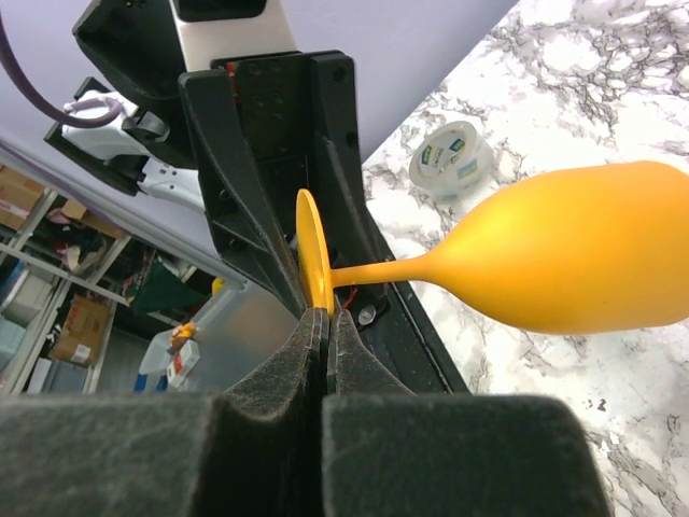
Operator: Please report the distance between the lens and the spot at pixel column 90, row 39. Tell me briefly.
Robot: 22.7cm or so.
Operator: Please report the distance between the lens and the spot at pixel column 669, row 82. Tell me briefly.
Robot: 43.4cm or so.
Operator: Please report the distance between the lens and the spot at pixel column 151, row 276. Tell me briefly.
Robot: 236.8cm or so.
Operator: Please report the distance between the lens and the spot at pixel column 620, row 264. Tell me briefly.
Robot: 16.4cm or so.
Operator: Please report the distance between the lens and the spot at pixel column 39, row 296. Tell me briefly.
Robot: 226.9cm or so.
